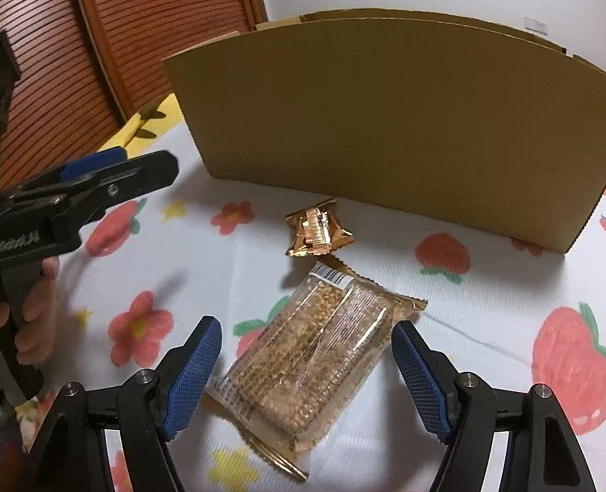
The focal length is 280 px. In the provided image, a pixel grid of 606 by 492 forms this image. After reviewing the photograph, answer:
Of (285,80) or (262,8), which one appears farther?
(262,8)

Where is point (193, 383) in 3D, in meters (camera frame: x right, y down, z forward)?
(-0.039, 0.048, 0.084)

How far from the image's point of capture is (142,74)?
2.007 ft

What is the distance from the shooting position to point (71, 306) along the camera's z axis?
174 millimetres

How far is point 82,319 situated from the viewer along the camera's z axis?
162 mm

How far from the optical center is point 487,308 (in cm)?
12.3

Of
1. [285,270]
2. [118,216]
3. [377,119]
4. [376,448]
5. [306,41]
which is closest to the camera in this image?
[376,448]

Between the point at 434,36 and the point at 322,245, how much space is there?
0.117m

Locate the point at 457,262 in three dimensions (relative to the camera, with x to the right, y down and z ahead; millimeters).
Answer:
(90, 9, 145)

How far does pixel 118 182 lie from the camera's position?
9.8 centimetres

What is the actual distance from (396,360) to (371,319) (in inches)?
0.83

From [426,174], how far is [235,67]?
0.434 feet

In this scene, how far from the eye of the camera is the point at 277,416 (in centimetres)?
9.2

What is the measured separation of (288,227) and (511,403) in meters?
0.161

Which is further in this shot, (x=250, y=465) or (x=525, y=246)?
(x=525, y=246)

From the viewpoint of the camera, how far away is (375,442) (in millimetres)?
94

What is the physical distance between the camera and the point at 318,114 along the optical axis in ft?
0.488

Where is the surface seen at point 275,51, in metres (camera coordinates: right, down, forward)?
(-0.015, -0.105, 0.125)

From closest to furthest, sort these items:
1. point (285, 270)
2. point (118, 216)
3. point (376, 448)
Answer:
point (376, 448)
point (285, 270)
point (118, 216)

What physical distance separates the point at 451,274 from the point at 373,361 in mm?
69

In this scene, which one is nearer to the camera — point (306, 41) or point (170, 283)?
point (306, 41)

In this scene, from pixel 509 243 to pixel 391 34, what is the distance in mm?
142

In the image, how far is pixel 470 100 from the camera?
0.330 ft
